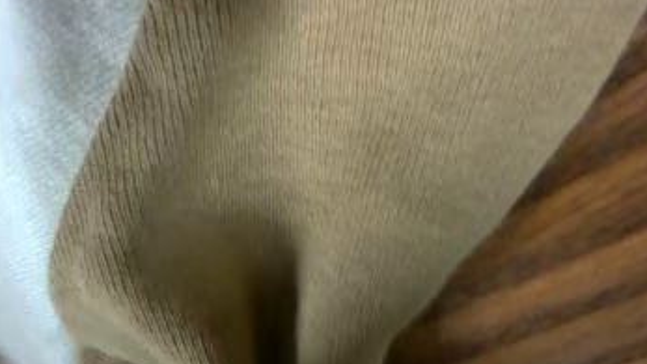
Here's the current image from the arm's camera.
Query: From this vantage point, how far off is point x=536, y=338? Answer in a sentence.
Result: The z-distance from the camera to point x=536, y=338 is 76 millimetres.
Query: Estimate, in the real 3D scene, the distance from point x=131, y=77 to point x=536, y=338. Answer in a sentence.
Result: Measured in 3D, the distance from point x=131, y=77 to point x=536, y=338 is 59 millimetres.
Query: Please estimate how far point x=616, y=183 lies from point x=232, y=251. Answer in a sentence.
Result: Taking depth into account, point x=616, y=183 and point x=232, y=251 are 45 millimetres apart.
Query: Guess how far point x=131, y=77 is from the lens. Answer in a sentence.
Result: In camera coordinates, point x=131, y=77 has a depth of 68 millimetres.
